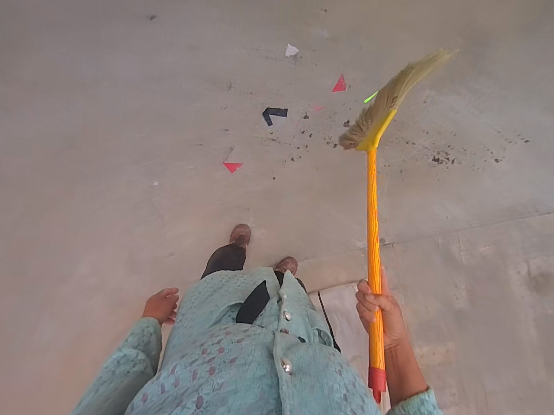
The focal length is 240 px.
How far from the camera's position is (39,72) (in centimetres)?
126.4

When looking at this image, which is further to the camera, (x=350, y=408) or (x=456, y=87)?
(x=456, y=87)

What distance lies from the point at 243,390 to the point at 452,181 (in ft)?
4.850

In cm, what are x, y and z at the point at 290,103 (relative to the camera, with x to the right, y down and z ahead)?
(6.6, -53.3, 119.9)

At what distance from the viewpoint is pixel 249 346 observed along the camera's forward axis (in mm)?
250

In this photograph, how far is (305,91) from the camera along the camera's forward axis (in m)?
1.206

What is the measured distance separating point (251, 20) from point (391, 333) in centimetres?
142.4

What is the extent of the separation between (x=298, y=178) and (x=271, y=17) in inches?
32.54

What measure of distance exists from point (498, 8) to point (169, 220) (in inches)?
75.19

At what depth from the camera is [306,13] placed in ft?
3.941

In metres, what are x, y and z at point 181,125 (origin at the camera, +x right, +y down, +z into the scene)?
(-0.473, -0.406, 1.156)

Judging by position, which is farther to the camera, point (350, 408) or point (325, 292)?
point (325, 292)

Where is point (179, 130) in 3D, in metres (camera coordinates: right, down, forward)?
(-0.482, -0.379, 1.158)

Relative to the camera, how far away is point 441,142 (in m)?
1.267

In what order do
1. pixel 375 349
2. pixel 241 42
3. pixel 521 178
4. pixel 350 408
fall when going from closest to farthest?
1. pixel 350 408
2. pixel 375 349
3. pixel 241 42
4. pixel 521 178

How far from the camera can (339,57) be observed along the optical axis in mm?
1223

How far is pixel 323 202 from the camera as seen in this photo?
3.926 ft

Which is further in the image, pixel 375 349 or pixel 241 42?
pixel 241 42

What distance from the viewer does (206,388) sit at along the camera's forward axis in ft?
0.674

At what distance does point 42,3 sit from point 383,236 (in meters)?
2.072

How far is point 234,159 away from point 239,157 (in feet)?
0.091

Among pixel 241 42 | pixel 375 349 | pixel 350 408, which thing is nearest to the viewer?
pixel 350 408

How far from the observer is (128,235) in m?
1.118
